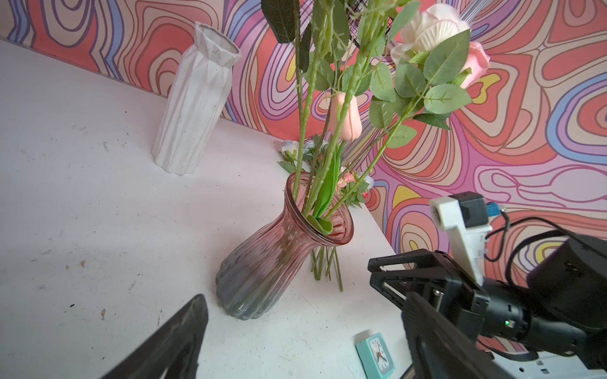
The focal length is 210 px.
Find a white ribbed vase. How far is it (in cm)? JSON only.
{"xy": [197, 99], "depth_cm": 32.9}
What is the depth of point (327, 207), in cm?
27.8
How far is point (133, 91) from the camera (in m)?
0.488
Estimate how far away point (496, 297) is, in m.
0.223
